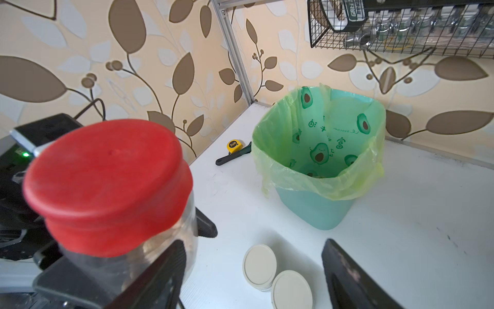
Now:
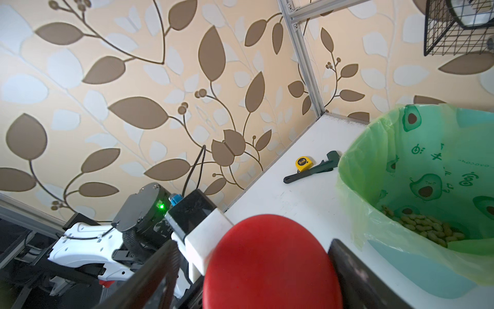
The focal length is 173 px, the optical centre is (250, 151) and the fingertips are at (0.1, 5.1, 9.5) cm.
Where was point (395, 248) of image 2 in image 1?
[288, 188]
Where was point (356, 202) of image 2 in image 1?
[263, 159]
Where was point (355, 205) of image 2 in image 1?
[263, 162]
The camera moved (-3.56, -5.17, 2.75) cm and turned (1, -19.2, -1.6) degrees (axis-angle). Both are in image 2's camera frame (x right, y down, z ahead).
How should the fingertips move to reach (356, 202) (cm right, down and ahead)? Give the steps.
In image 1: (263, 159)
Lens distortion: small, but non-square pixels can throw off triangulation
Depth: about 27.0 cm
Right of the camera: about 16.4 cm
Down from the camera: about 7.4 cm
Offset = (right, down, depth) - fingertips = (16.4, 7.4, 27.0) - (0.1, 5.1, 9.5) = (16.3, 2.3, 17.5) cm
Between the fingers? no
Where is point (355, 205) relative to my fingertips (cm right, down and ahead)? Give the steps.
In image 1: (263, 162)
Lens distortion: small, but non-square pixels can throw off triangulation
Depth: about 27.1 cm
Right of the camera: about 16.3 cm
Down from the camera: about 7.8 cm
Offset = (right, down, depth) - fingertips = (16.3, 7.8, 27.1) - (0.1, 5.1, 9.5) = (16.2, 2.7, 17.6) cm
Between the fingers? no
